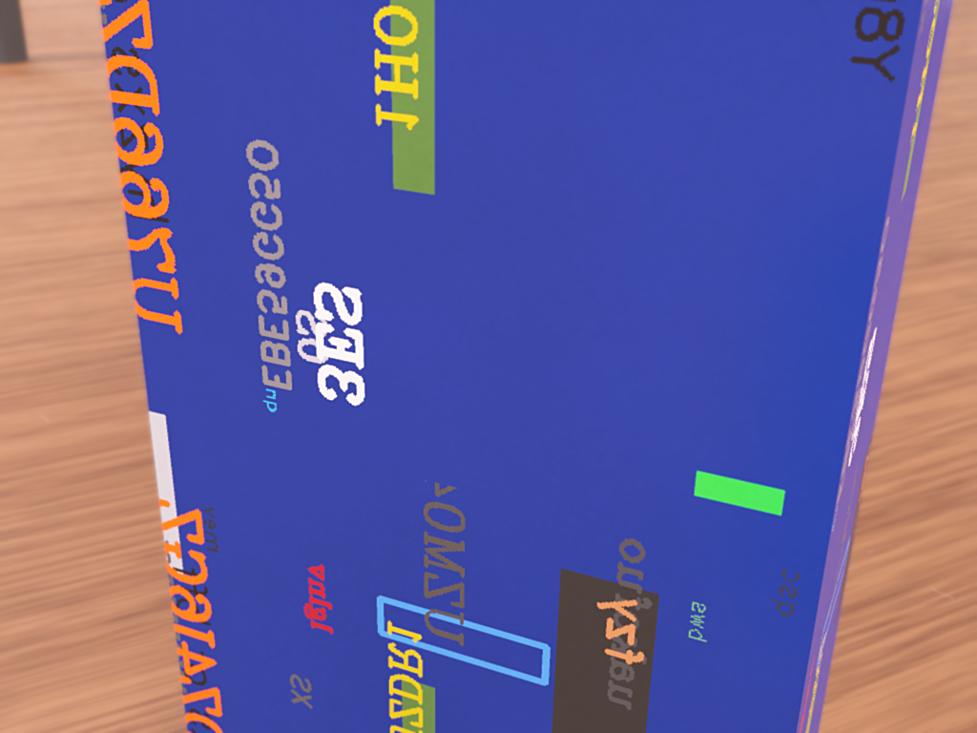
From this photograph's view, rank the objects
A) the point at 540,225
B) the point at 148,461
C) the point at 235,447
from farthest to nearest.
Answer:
the point at 148,461 → the point at 235,447 → the point at 540,225

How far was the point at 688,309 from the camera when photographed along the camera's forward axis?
0.12 metres

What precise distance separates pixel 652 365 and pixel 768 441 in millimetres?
15

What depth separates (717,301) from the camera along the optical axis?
0.12m

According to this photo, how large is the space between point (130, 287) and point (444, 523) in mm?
349

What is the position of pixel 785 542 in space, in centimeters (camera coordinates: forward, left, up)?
(13.2, -3.4, -2.0)

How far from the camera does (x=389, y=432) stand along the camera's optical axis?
149mm

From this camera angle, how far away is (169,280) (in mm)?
154

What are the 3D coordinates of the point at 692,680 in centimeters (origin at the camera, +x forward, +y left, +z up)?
(14.5, -2.5, -3.9)

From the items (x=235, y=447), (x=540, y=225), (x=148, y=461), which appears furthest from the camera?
(x=148, y=461)

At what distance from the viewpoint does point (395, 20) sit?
126mm

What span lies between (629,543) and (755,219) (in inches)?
1.71

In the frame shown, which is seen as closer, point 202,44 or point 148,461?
point 202,44

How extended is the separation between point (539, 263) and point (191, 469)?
0.07 metres

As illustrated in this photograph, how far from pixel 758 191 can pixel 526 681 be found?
2.93 inches

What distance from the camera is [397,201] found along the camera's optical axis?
135mm

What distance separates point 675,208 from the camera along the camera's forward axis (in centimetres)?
12.2

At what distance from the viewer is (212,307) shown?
15.2 centimetres

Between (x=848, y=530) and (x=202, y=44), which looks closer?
(x=202, y=44)

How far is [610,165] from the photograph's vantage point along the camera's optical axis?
123 millimetres

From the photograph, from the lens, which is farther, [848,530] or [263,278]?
[848,530]

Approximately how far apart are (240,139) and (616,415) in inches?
2.19

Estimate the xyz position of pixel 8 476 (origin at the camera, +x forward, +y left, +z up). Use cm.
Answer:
(33.6, 13.8, -3.2)
